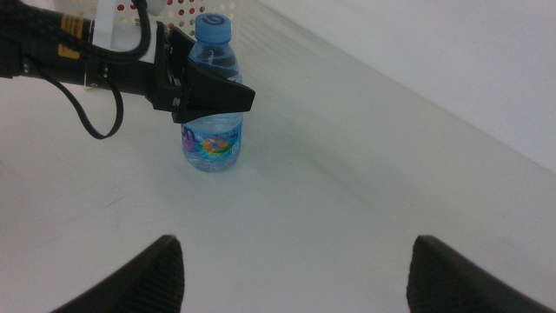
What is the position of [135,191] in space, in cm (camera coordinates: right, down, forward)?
(-14.8, 3.7, 41.3)

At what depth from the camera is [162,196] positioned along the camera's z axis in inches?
16.30

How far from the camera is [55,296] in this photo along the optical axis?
322mm

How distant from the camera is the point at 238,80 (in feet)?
1.195

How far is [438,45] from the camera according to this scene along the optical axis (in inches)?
22.73

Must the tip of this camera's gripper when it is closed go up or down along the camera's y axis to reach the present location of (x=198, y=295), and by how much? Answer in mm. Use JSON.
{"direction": "down", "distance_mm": 87}

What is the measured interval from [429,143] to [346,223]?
0.679ft

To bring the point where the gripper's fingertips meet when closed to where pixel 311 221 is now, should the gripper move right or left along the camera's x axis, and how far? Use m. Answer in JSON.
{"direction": "right", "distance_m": 0.029}

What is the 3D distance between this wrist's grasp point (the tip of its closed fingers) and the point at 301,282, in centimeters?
25.6

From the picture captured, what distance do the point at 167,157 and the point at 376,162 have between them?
25.8cm

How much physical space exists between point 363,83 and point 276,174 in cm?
27.1

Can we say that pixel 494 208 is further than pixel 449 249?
Yes

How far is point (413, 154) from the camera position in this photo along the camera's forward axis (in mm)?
523

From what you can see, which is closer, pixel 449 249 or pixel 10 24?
pixel 449 249

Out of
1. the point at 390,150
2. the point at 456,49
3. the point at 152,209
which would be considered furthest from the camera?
the point at 456,49

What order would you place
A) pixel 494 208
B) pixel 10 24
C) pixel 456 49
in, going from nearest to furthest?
pixel 10 24
pixel 494 208
pixel 456 49

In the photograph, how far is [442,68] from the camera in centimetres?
58.8

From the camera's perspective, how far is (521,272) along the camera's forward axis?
39.9 centimetres

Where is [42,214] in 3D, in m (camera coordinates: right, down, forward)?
(-0.225, 0.055, 0.378)

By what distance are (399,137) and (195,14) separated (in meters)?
0.327

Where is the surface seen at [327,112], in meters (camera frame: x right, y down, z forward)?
(0.073, -0.064, 0.569)

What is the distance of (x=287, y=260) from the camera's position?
0.376 meters

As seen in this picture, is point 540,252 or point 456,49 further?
point 456,49

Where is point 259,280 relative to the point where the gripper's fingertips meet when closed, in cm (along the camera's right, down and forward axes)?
(-2.3, 8.0, 23.8)

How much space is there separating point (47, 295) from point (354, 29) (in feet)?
1.897

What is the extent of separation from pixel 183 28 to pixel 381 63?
12.91 inches

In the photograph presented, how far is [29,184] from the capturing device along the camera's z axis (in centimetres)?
40.0
